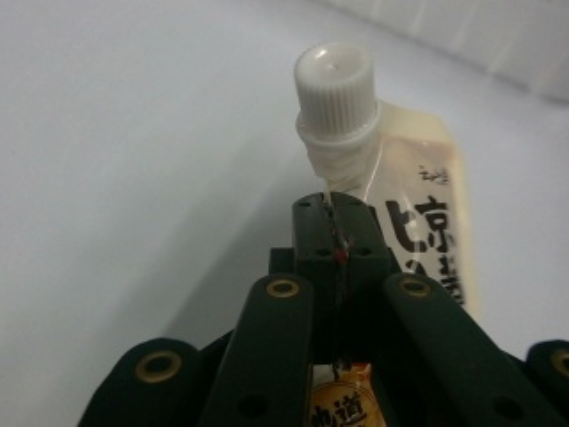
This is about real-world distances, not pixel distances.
1. how far the spot at (564, 324) from the spot at (521, 319)
Reply in plain English.
About 0.7 inches apart.
2. How far off is the spot at (333, 20) from whoever took this picture? Reply in plain English.
Depth: 9.2 inches.
3. Distance of the spot at (112, 128) from the lens? Reply in plain English.
That's 7.3 inches.
4. For this photo, is the spot at (22, 134) or the spot at (276, 344) closer to the camera? Reply in plain English.
I'd say the spot at (276, 344).
5. the depth at the spot at (564, 324)? Reply in plain English.
It's roughly 6.3 inches from the lens.
6. More than 15 inches between the camera and the spot at (415, 86)?
No.
7. How far off is the spot at (521, 319) from whoever took this picture? Reply in plain English.
Depth: 6.3 inches.
